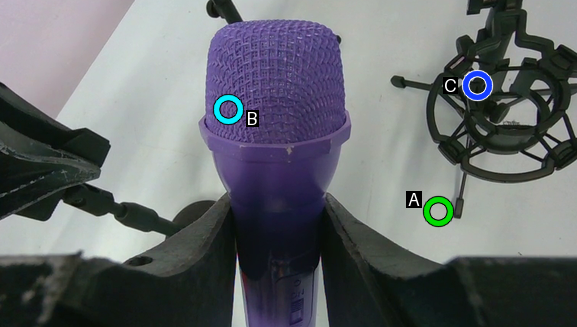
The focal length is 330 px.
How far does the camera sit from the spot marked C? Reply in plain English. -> 21.5 cm or so.
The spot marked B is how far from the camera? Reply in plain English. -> Around 9.2 cm.
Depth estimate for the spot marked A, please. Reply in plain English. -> Approximately 36.8 cm.
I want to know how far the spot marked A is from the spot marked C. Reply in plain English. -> Just about 19.0 cm.
